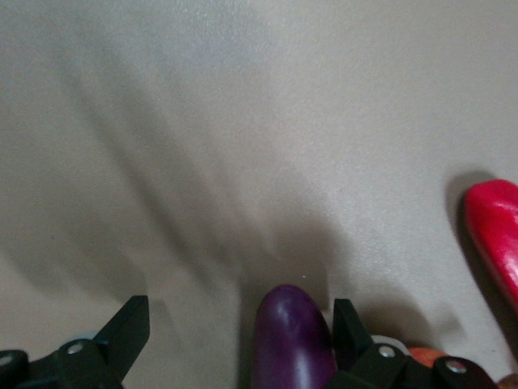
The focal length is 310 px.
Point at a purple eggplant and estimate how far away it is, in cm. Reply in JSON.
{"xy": [294, 358], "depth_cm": 12.4}
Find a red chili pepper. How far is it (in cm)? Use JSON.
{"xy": [491, 200], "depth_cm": 13.0}
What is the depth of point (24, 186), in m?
0.138
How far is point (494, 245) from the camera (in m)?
0.131
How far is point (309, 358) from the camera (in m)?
0.124
